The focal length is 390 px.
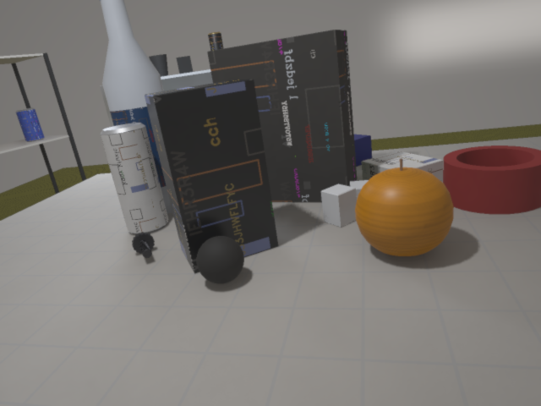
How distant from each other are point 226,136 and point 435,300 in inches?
8.71

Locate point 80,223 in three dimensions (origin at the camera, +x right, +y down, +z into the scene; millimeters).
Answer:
(-277, 30, 577)

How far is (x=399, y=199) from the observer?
0.321m

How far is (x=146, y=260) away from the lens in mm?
429

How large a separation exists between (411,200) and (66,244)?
425 millimetres

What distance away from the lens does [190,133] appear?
0.347 metres

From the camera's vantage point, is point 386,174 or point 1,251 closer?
point 386,174

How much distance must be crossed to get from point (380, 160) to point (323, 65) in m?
0.174

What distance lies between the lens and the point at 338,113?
0.468m

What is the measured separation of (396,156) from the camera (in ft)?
1.873

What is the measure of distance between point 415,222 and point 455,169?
15.0cm

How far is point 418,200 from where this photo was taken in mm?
318

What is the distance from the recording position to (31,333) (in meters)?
0.327

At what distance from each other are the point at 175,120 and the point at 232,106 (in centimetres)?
5.3

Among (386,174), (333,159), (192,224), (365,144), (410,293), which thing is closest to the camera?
(410,293)

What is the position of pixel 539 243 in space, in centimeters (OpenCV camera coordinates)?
(23.7, 3.5, 34.8)

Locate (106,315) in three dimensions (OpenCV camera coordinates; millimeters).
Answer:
(-139, 96, 336)

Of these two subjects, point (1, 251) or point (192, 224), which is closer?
point (192, 224)

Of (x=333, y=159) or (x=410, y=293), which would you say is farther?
(x=333, y=159)

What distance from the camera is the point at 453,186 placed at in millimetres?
439

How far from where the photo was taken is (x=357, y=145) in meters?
0.641

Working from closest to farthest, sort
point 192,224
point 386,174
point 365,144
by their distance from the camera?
1. point 386,174
2. point 192,224
3. point 365,144

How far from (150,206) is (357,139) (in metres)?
0.345
